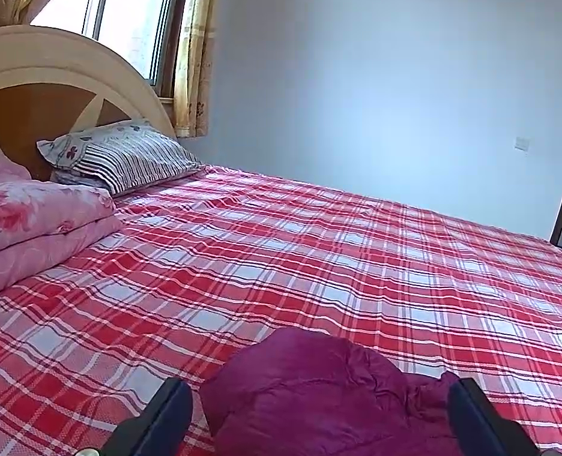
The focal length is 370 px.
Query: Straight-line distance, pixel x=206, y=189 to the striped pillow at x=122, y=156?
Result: 0.3m
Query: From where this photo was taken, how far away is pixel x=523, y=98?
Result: 1.9m
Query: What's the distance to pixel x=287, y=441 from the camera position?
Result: 0.2m
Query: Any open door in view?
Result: nope
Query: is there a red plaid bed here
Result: yep
